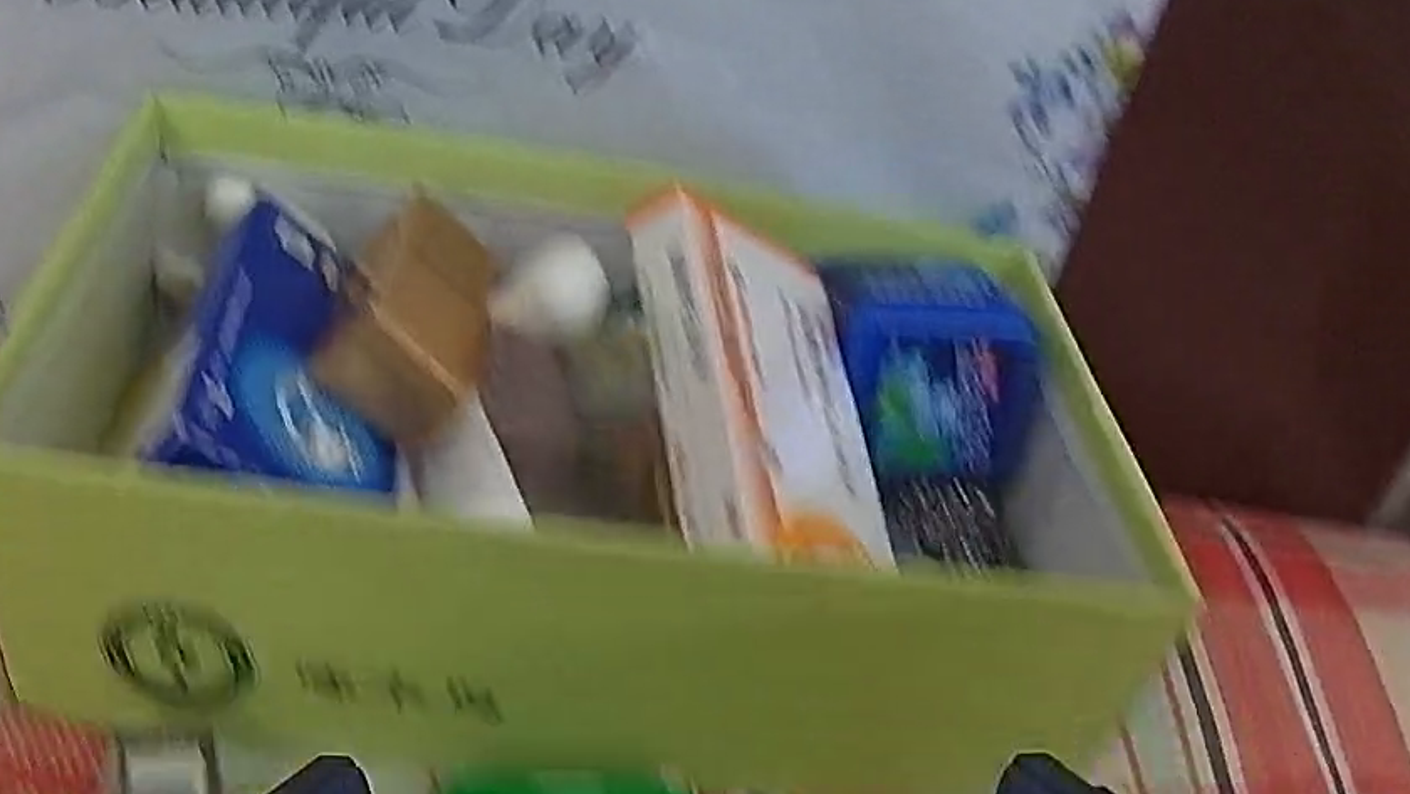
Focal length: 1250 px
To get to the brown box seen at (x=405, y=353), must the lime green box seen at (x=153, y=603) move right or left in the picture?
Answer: right
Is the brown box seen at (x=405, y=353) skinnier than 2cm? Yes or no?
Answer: No
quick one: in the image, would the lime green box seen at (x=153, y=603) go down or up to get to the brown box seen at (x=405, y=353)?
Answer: up
